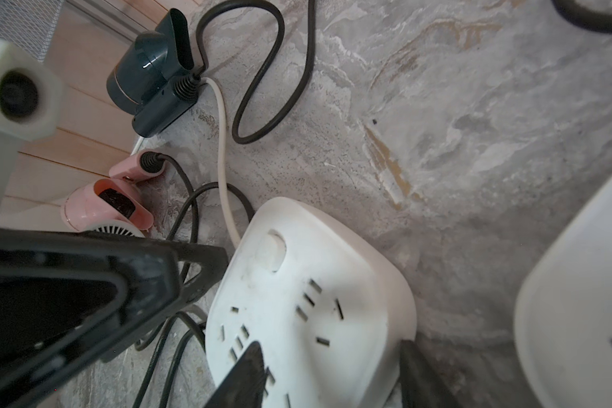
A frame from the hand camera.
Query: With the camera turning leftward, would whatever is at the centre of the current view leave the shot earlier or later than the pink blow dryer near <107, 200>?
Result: Earlier.
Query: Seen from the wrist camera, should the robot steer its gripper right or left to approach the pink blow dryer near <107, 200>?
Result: Left.
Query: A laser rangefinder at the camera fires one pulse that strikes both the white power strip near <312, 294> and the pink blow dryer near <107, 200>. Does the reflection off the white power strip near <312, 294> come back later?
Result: No.
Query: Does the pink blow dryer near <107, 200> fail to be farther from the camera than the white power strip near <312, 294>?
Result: No.
